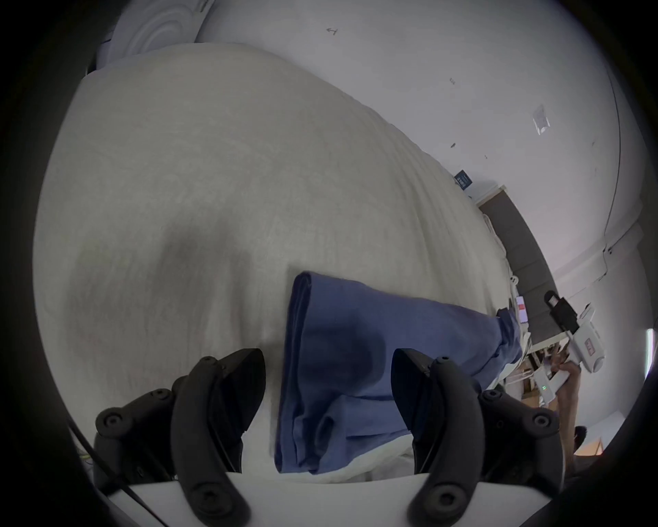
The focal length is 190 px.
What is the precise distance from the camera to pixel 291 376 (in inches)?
3.93

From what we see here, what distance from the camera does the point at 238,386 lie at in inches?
2.75

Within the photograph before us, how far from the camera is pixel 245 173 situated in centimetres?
14.4

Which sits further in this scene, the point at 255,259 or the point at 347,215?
the point at 347,215

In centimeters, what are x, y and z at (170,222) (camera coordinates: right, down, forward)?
(-10.0, -2.6, 9.5)

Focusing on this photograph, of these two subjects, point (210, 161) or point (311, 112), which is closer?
point (210, 161)

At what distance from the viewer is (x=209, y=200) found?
117 millimetres

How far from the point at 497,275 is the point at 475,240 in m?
0.234

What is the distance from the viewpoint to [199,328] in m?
0.085

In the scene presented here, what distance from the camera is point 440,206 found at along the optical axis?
1.466 ft

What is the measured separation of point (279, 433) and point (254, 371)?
0.041 meters

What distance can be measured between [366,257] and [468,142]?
1.377m

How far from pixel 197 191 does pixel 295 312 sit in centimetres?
11.1

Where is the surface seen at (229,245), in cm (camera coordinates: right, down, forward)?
(-6.4, -1.2, 11.3)

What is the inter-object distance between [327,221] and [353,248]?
0.034 m

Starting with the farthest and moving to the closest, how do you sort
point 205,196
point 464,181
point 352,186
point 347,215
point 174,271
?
point 464,181 → point 352,186 → point 347,215 → point 205,196 → point 174,271

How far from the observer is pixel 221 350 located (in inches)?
3.41

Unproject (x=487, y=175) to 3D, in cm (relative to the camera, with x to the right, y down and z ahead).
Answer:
(121.8, -68.7, 107.7)

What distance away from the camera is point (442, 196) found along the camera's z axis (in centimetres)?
51.9

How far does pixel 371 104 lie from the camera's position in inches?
31.38

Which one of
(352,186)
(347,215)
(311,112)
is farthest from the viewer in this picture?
(311,112)

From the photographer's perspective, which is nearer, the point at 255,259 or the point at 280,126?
the point at 255,259

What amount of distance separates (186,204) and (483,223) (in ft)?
4.506
